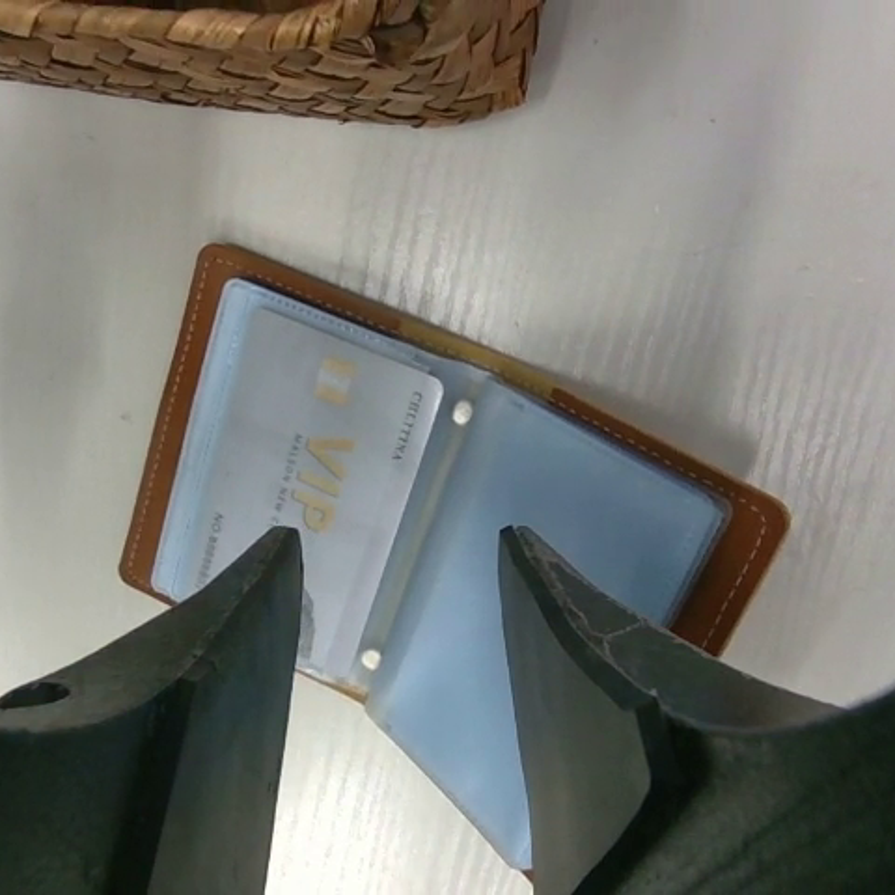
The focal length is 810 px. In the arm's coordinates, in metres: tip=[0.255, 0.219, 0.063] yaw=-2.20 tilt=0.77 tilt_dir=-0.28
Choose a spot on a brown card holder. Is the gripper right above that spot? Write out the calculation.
Brown card holder: at (726, 586)
Where the gripper would land: (461, 487)
Error right in the image ≈ 0.060 m
Error up in the image ≈ -0.017 m
Image right, in the arm's axes = (cos(yaw), sin(yaw)) = (cos(-2.20), sin(-2.20)) = (-0.589, -0.808)
Image up, in the arm's axes = (-sin(yaw), cos(yaw)) = (0.808, -0.589)
Move = error right * image right + error up * image up = 0.060 * (-0.589, -0.808) + (-0.017) * (0.808, -0.589) = (-0.049, -0.038) m
New position = tip + move = (0.255, 0.219) + (-0.049, -0.038) = (0.206, 0.181) m
Length of the move = sqrt((-0.049)^2 + (-0.038)^2) = 0.062 m
Lined up (within 0.02 m)? 0.062 >= 0.02, so no
